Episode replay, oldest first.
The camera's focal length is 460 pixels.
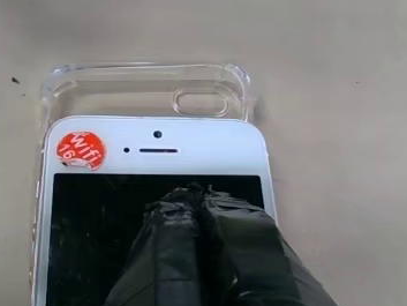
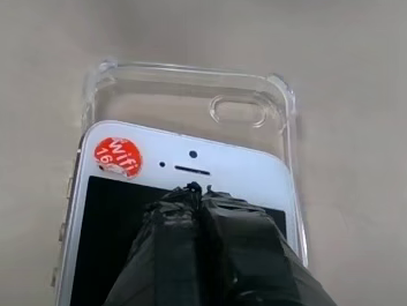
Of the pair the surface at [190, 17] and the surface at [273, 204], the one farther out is the surface at [190, 17].
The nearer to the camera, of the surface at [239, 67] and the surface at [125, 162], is the surface at [125, 162].
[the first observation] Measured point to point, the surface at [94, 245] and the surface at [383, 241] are 3.0 inches apart.
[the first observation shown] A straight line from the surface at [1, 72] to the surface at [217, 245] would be 3.5 inches long.
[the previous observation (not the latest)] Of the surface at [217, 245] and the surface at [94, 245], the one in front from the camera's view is the surface at [217, 245].
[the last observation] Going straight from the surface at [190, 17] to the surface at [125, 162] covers 2.2 inches.
